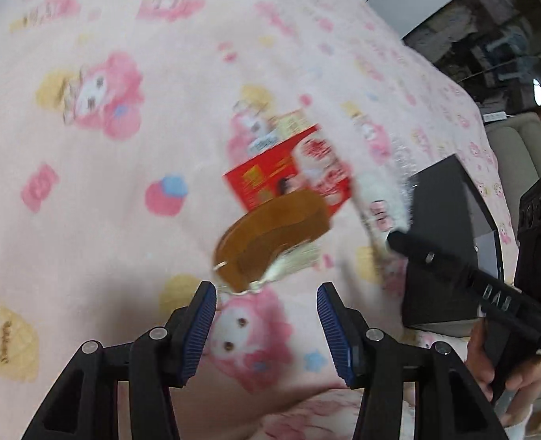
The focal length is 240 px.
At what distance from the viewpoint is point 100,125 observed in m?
0.134

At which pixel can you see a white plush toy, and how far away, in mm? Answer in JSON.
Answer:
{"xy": [382, 202], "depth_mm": 238}

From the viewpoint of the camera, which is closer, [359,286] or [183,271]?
[183,271]

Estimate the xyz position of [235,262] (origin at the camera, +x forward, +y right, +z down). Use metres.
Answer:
(0.168, -0.025, 0.030)

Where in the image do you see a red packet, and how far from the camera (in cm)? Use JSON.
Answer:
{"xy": [289, 174], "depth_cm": 21.4}

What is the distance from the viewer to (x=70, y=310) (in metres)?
0.101

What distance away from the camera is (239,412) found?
5.18 inches

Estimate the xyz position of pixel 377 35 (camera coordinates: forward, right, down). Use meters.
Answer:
(0.550, 0.345, -0.589)

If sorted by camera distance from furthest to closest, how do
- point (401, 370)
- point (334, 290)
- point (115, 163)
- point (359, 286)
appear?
point (359, 286) → point (115, 163) → point (334, 290) → point (401, 370)

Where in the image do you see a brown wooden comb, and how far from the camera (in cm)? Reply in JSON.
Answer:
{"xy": [272, 241], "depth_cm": 18.6}

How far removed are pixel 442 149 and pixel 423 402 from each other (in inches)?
25.76

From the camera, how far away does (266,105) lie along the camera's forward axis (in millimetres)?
221

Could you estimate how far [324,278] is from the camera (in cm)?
20.7

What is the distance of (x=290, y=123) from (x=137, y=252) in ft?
0.605

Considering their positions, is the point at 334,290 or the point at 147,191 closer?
the point at 334,290

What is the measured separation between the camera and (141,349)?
6.2 cm

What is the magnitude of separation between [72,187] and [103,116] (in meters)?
0.058

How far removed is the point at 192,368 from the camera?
7.1 centimetres

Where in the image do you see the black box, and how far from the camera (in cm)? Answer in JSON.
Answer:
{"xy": [443, 221], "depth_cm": 26.4}

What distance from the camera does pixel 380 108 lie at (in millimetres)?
358

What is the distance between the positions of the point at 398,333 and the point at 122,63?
40.4 cm
